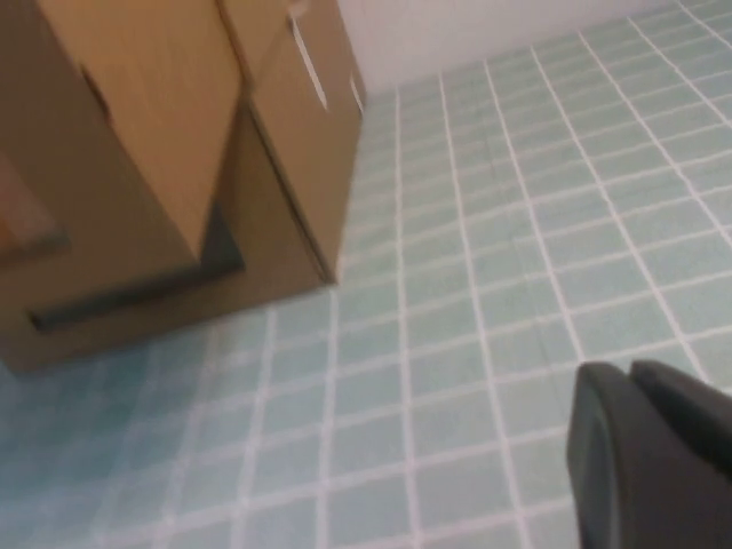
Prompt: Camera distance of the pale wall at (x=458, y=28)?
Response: ~76 cm.

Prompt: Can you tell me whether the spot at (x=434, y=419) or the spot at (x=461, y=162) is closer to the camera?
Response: The spot at (x=434, y=419).

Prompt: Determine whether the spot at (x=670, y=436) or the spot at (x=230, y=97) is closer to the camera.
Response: The spot at (x=670, y=436).

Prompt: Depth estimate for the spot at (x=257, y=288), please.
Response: ~50 cm.

